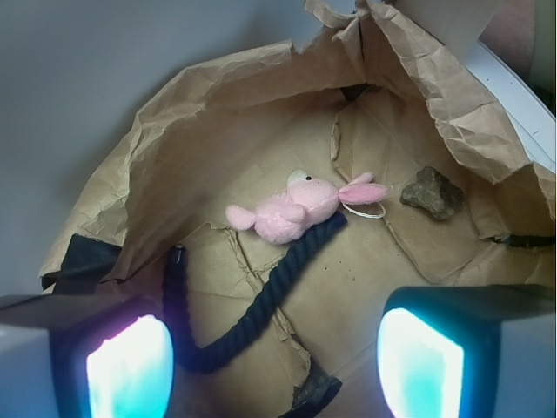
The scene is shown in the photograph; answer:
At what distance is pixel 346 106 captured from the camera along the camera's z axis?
8.93 inches

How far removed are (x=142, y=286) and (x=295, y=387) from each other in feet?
0.461

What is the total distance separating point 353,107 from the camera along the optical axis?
222 millimetres

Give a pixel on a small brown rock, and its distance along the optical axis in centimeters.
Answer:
(432, 192), 18.8 centimeters

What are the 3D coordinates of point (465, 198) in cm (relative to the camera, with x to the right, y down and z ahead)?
(14.3, -1.1, 19.8)

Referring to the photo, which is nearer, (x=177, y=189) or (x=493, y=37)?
(x=177, y=189)

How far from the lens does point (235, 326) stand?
0.673 feet

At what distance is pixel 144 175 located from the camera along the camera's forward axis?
15.1cm

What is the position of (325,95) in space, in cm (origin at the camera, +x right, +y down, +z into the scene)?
(4.8, -9.4, 22.6)

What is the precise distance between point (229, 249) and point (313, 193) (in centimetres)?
8.1

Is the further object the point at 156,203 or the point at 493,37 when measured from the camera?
the point at 493,37

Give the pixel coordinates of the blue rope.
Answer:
(260,304)

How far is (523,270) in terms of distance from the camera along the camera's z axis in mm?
153

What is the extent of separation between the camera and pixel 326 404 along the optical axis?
0.198 meters

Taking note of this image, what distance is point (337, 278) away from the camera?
21.5cm

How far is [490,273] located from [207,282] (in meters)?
0.200

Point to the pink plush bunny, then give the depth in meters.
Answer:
(292,210), 0.187 meters

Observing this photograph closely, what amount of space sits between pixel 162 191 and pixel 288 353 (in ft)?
0.484

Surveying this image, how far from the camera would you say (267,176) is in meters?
0.233

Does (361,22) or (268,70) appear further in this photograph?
(268,70)

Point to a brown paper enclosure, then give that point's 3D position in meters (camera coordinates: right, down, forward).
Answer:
[218, 113], at (-0.032, -0.068, 0.197)
